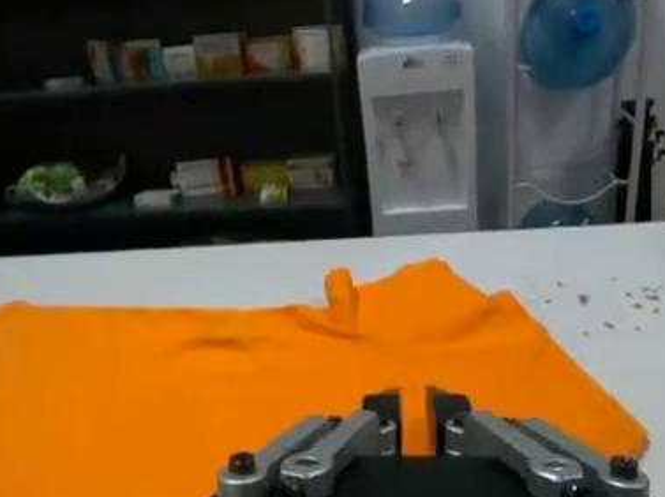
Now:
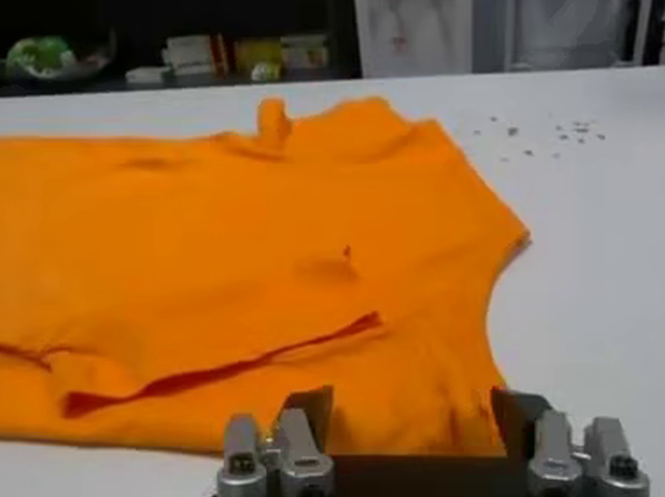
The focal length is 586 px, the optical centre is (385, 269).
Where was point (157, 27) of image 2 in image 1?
[165, 150]
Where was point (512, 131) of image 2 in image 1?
[583, 299]
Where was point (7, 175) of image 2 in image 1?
[70, 355]
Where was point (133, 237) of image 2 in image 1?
[223, 438]
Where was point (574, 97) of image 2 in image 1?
[630, 257]
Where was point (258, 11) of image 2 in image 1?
[265, 136]
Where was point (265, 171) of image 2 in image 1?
[344, 352]
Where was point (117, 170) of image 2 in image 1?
[186, 349]
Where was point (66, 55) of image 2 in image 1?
[76, 181]
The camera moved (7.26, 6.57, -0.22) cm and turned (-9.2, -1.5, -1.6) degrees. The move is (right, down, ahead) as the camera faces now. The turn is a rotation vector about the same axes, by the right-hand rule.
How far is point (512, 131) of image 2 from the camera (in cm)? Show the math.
In image 1: (583, 299)
Lens distortion: small
Without the rotation = (583, 299) rotated by (9.2, 1.5, 1.6) degrees = (601, 210)
Disparity in x = 601 - 512 = 89 px
Pixels from centre = 601 - 385 = 216 px
Depth = (focal length × move right - pixels from centre × move ahead) / disparity = (586 × 7.26 - 216 × (-0.22)) / 89 = (4254.36 - (-47.52)) / 89 = 4301.88 / 89 = 48.3 cm
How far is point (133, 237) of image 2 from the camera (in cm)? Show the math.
In image 1: (223, 438)
Lens distortion: small
Without the rotation = (223, 438) rotated by (9.2, 1.5, 1.6) degrees = (241, 335)
Disparity in x = 241 - 133 = 108 px
Pixels from centre = 241 - 385 = -144 px
Depth = (focal length × move right - pixels from centre × move ahead) / disparity = (586 × 7.26 - (-144) × (-0.22)) / 108 = (4254.36 - 31.68) / 108 = 4222.68 / 108 = 39.1 cm
